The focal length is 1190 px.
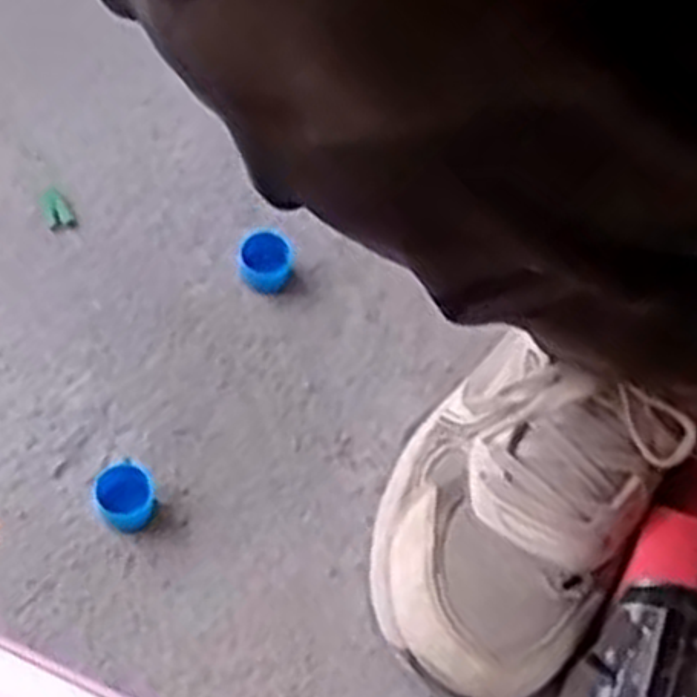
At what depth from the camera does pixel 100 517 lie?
1.872ft

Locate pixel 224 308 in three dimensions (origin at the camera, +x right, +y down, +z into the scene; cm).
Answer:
(-6.8, -2.2, 65.0)

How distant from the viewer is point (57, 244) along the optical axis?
661 mm

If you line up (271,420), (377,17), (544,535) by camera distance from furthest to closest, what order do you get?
(271,420), (544,535), (377,17)

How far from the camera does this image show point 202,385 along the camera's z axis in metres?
0.62

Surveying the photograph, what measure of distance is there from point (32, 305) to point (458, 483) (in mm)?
251

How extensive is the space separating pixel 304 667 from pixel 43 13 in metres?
0.44

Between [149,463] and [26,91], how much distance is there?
263mm

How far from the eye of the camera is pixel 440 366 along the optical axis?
25.31 inches

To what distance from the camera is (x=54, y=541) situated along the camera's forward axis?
56.5cm

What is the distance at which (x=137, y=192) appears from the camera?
68.7 centimetres

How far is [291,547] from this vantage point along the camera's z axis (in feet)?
1.90

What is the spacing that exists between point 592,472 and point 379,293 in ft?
0.61

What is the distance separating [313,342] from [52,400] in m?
0.14

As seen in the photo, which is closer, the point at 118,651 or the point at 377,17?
the point at 377,17

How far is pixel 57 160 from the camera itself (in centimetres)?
69.0

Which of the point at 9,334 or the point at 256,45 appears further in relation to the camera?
the point at 9,334

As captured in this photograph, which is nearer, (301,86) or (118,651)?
(301,86)

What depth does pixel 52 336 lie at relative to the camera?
62.6 cm

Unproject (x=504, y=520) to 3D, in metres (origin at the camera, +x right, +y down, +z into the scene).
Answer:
(0.069, 0.076, 0.534)

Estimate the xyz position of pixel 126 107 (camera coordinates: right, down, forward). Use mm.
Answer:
(-133, -144, 715)

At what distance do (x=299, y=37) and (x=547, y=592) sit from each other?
0.36m

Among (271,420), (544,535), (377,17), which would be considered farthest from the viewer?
(271,420)
